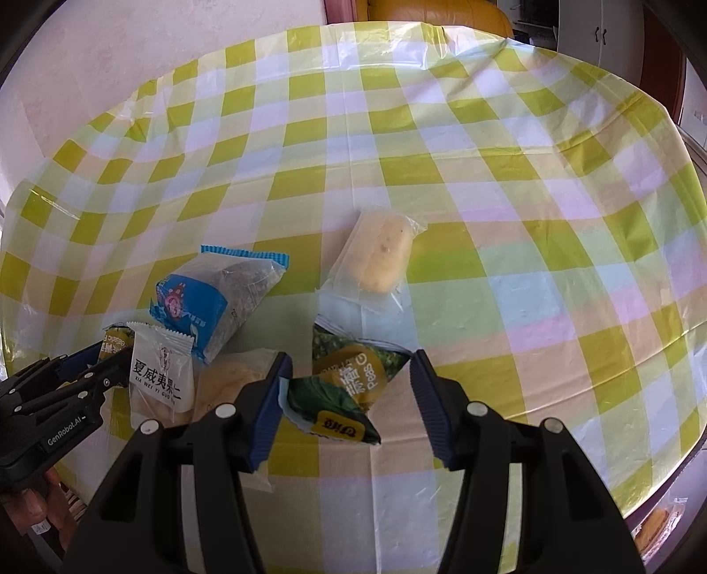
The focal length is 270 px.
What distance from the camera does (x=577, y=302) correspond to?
0.486 ft

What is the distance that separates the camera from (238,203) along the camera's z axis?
0.821 feet

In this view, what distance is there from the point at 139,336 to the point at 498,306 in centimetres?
22.6

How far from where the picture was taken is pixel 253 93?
33.5 cm

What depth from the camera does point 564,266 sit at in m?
0.167

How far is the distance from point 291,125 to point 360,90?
4.70 inches

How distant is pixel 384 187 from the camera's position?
0.776ft

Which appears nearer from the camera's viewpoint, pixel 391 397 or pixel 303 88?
pixel 391 397

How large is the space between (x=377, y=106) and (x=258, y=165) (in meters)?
0.182

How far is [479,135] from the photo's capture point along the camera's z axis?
26.3 centimetres

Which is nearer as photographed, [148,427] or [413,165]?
[148,427]

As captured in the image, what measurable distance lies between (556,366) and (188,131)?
53.5cm

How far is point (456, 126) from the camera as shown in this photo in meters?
0.278

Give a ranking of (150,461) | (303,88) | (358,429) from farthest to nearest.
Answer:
(303,88) > (358,429) > (150,461)

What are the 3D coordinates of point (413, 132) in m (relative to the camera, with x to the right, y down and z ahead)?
(0.072, -0.188, 0.287)

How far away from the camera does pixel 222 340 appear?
0.432ft

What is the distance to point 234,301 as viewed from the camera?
147mm

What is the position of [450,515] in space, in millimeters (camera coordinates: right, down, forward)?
(48, 111, 91)

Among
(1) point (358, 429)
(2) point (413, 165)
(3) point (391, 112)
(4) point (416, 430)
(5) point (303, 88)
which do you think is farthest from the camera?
(5) point (303, 88)

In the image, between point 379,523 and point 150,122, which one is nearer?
point 379,523

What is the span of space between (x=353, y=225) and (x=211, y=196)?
0.589 feet

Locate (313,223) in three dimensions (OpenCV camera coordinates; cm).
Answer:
(-3.2, -5.1, 21.6)

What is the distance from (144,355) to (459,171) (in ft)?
0.990
